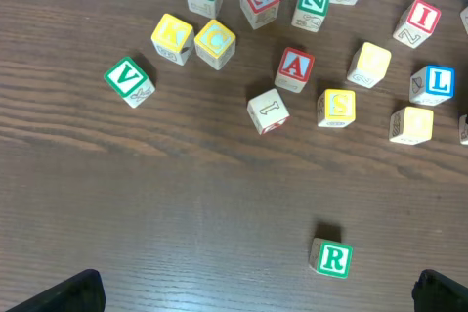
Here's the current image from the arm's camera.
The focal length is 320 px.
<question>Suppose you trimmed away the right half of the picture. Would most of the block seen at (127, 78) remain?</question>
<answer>yes</answer>
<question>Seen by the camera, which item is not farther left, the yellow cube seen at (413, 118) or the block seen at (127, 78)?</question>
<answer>the yellow cube</answer>
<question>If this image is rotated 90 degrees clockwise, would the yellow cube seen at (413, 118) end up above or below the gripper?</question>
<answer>below</answer>
